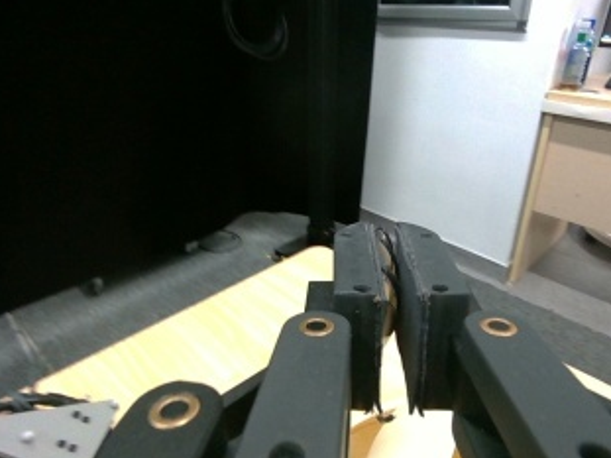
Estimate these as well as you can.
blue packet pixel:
Blue packet not visible
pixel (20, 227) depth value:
134 centimeters
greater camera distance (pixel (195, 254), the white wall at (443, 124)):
Pixel (195, 254)
